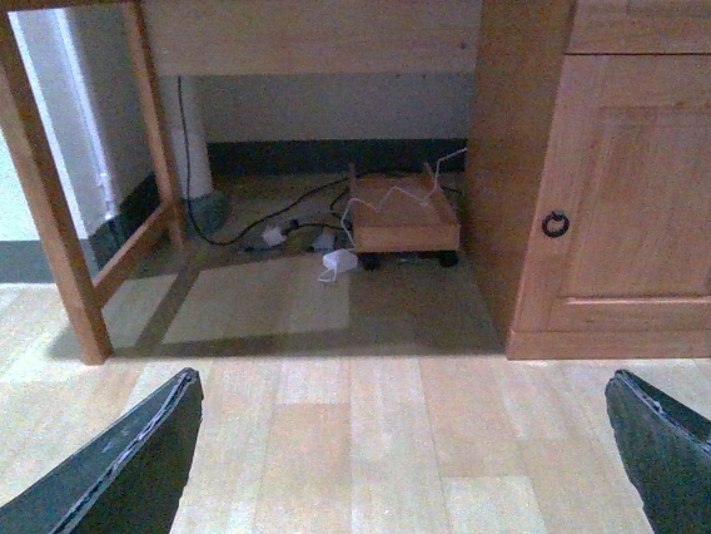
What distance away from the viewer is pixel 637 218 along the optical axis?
78.3cm

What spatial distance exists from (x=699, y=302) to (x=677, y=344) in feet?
0.288

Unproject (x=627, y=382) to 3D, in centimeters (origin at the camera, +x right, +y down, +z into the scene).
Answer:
(5.2, 2.2, 9.3)

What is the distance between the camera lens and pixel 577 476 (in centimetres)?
70.0

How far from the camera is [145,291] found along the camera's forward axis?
44.81 inches

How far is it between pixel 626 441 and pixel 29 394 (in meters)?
0.998

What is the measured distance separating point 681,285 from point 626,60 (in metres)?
0.406

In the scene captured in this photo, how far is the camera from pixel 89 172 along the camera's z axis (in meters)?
1.107

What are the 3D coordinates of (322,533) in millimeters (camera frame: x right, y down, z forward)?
(-43, 346, 637)

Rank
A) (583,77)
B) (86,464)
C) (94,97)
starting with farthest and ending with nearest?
(94,97)
(583,77)
(86,464)

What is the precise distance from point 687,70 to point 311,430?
0.748 metres

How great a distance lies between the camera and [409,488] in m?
0.694

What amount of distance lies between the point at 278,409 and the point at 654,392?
0.790 meters

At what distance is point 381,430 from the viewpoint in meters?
0.783

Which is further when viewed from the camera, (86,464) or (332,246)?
(332,246)

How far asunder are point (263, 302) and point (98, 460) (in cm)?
103.6

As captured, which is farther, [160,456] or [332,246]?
[332,246]

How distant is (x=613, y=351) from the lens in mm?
911

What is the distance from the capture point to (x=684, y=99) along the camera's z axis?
689 mm

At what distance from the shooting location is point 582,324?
88.6cm

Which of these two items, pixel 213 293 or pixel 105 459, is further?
pixel 213 293

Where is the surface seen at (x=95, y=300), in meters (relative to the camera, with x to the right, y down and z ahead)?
(-0.462, 0.059, 0.886)

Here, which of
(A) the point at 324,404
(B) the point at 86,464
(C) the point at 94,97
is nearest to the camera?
(B) the point at 86,464
